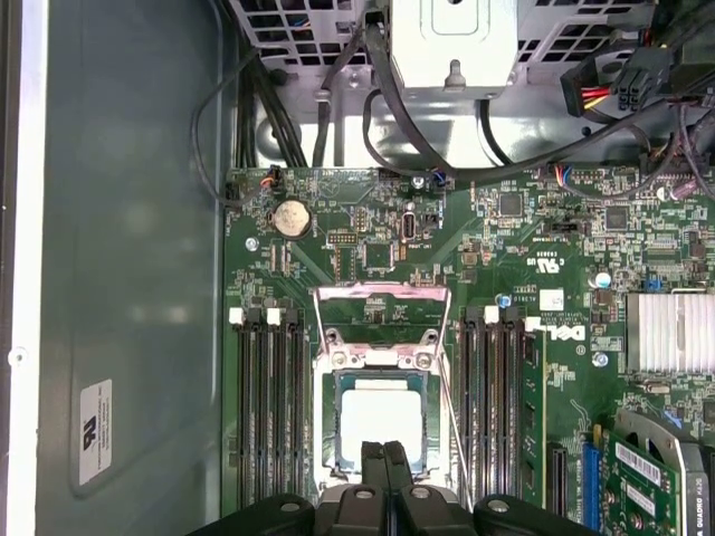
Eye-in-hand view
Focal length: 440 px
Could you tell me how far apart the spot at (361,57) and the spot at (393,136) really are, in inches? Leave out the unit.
1.9
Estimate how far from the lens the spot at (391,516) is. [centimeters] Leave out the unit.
11.1
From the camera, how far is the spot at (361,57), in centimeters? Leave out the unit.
25.3
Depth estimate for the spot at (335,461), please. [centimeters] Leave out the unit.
24.5
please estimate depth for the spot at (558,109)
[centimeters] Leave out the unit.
26.0
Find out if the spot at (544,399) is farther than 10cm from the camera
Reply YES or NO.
YES
